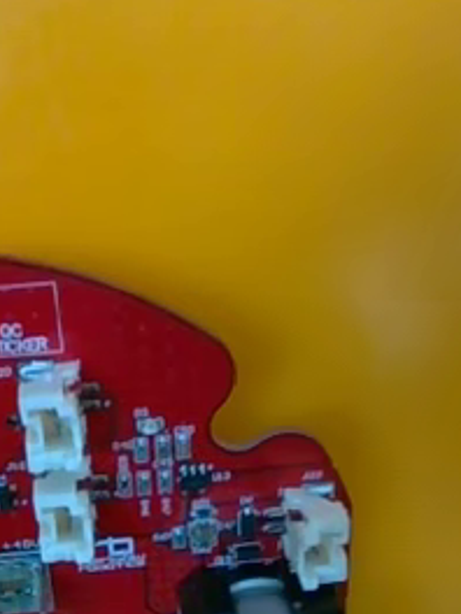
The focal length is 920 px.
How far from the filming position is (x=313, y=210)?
0.342 ft

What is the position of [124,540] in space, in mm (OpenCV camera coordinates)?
(-12, 26, 99)

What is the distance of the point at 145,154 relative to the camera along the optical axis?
10.0cm

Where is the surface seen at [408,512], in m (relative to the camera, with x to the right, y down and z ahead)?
(0.022, 0.026, 0.114)

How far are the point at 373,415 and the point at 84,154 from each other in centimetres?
4.5

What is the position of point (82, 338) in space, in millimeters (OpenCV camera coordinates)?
(-15, 3, 91)

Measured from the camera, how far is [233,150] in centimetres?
10.1

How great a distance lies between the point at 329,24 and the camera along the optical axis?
0.100m

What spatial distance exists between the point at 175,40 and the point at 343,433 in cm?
4.8

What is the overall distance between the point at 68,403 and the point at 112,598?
28 millimetres

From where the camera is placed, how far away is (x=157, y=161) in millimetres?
100

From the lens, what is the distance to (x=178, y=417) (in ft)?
0.314

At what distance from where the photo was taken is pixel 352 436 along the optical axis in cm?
11.0

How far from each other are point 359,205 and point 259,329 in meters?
0.018

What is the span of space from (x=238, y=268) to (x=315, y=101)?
0.77 inches

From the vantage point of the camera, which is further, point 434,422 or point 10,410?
point 434,422

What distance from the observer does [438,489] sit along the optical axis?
11.4 cm

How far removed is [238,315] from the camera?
0.105 m
